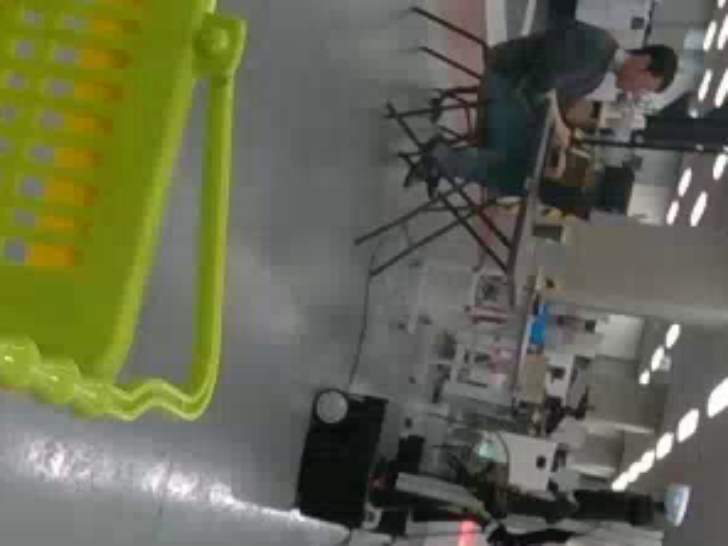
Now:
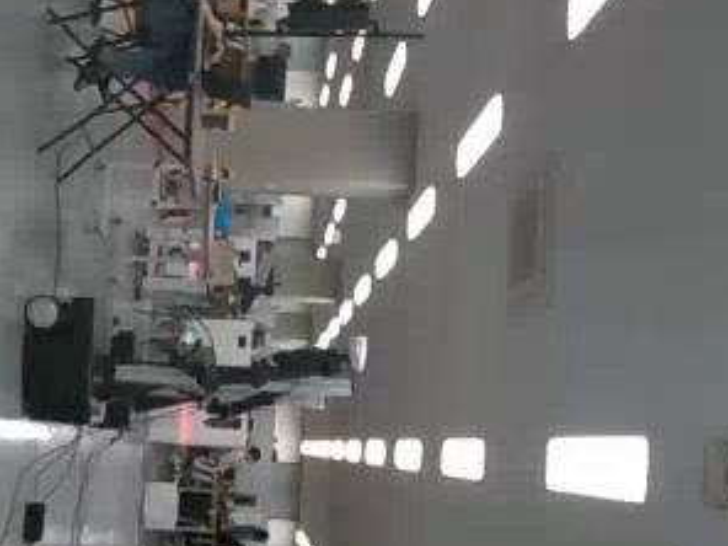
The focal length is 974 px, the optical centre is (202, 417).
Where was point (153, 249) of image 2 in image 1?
[460, 354]
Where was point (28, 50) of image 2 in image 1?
[360, 142]
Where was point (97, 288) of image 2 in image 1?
[393, 387]
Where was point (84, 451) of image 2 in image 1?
out of view
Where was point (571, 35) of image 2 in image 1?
out of view
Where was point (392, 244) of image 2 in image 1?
out of view
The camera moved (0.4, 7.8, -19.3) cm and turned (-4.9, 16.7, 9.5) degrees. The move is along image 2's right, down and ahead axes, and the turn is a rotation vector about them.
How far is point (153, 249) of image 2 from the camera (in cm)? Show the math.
Match in image 1: (460, 354)
Lens distortion: small
Without the rotation = (460, 354) rotated by (4.9, -16.7, -9.5) degrees = (152, 255)
Shift in y = 255 - 249 = 6 px, too small to triangulate
Estimated depth ≈ 778.0 cm
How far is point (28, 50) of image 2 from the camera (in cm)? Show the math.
Match in image 1: (360, 142)
Lens distortion: small
Without the rotation = (360, 142) rotated by (4.9, -16.7, -9.5) degrees = (19, 49)
Shift in x = 19 - 28 = -9 px, too small to triangulate
Estimated depth ≈ 428.7 cm
